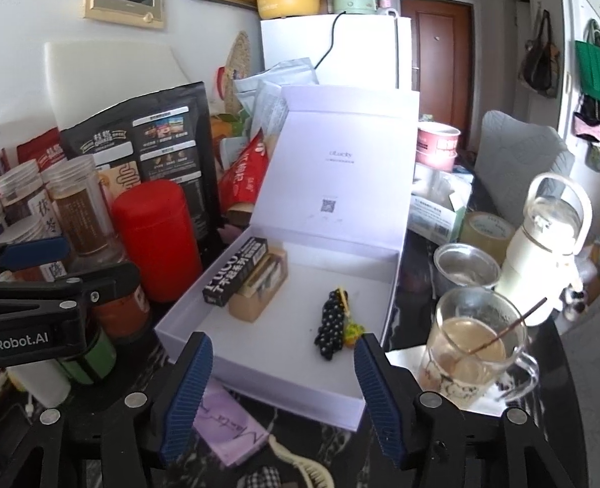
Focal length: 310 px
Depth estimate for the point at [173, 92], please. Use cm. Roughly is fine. approx. 39 cm
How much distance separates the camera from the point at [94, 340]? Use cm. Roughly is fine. approx. 28 cm
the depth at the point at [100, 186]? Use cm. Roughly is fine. approx. 29 cm
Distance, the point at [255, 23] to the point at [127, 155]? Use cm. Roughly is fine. approx. 97 cm
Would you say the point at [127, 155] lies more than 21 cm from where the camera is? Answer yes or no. yes
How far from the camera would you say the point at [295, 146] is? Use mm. approx. 483 mm
